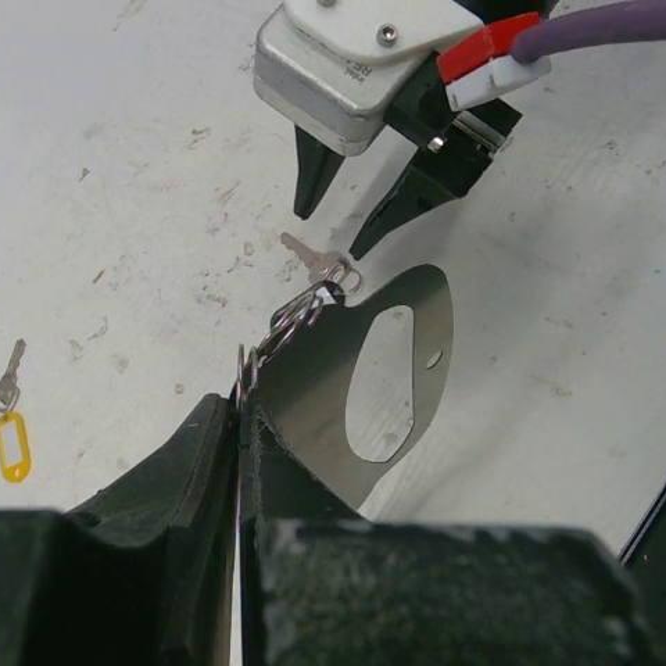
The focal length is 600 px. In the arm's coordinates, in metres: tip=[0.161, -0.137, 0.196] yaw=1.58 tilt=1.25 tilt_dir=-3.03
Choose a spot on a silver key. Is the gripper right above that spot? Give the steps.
Silver key: pixel (4, 391)
Going straight down, the gripper lands at: (361, 488)
Error right in the picture ≈ -0.244 m
Error up in the picture ≈ 0.071 m
Picture right, in the arm's axes = (cos(yaw), sin(yaw)) = (cos(1.58), sin(1.58)) = (-0.009, 1.000)
Picture up, in the arm's axes = (-sin(yaw), cos(yaw)) = (-1.000, -0.009)
Move = error right × picture right + error up × picture up = -0.244 × (-0.009, 1.000) + 0.071 × (-1.000, -0.009) = (-0.069, -0.245) m
Target = tip + move = (0.161, -0.137) + (-0.069, -0.245) = (0.092, -0.382) m
Length of the move = √((-0.069)² + (-0.245)²) = 0.255 m
Lined up (within 0.02 m)? 0.255 ≥ 0.02, so no
